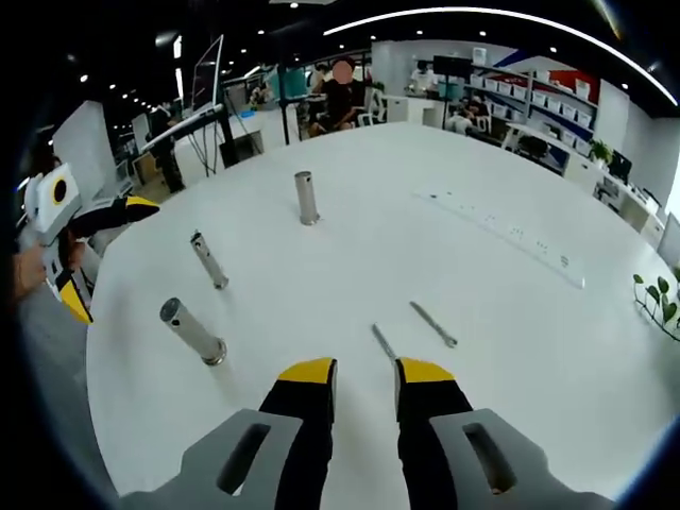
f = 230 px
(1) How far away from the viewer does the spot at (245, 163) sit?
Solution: Approx. 49.5 cm
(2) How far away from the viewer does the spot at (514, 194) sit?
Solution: Approx. 34.4 cm
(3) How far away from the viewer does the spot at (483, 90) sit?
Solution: Approx. 328.9 cm
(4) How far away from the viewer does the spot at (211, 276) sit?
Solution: Approx. 19.0 cm
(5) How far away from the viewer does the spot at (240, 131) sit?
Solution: Approx. 156.9 cm
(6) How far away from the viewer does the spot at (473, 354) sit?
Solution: Approx. 14.7 cm
